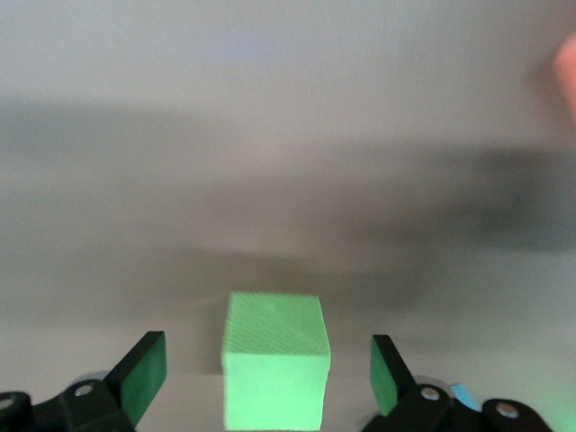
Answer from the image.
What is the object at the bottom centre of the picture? A green block
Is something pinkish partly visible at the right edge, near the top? Yes, it is
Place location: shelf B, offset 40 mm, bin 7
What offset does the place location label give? 40 mm
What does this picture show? A green block stands on a shiny grey surface between two black gripper fingers, with part of a pinkish object at the upper right edge.
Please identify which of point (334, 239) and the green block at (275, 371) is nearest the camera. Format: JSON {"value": "green block at (275, 371)"}
